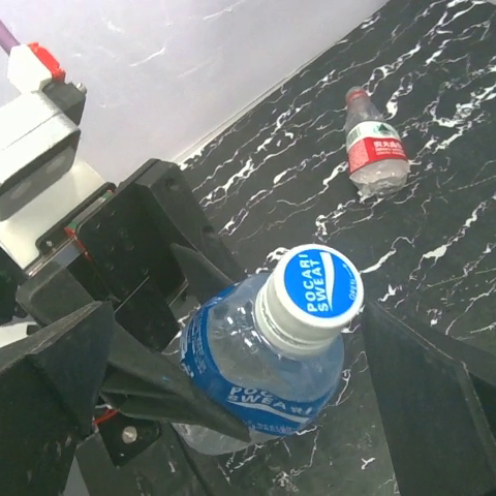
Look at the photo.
Please state which is smaller in reality, the blue-and-white cap at (310,299) or the red-labelled bottle at (377,155).
Options: the red-labelled bottle | the blue-and-white cap
Answer: the blue-and-white cap
Getting the red-labelled bottle at (377,155) to the plain bottle at (261,340) means moving it which way on screen, right or left?
Options: left | right
Answer: left
Answer down or up: on screen, which way is the red-labelled bottle at (377,155) from the blue-and-white cap at (310,299)?
Options: up | down
Answer: up
In the wrist camera's frame, what's the left/right, up/down and forward/back translation from the blue-and-white cap at (310,299) to the plain bottle at (261,340)? Report lengths in cm.
Answer: Left: 1.4 cm, down: 1.7 cm and forward: 2.3 cm.
does moving the red-labelled bottle at (377,155) to the plain bottle at (261,340) mean bringing it closer to the camera or farther from the camera?
Options: farther | closer
Answer: closer
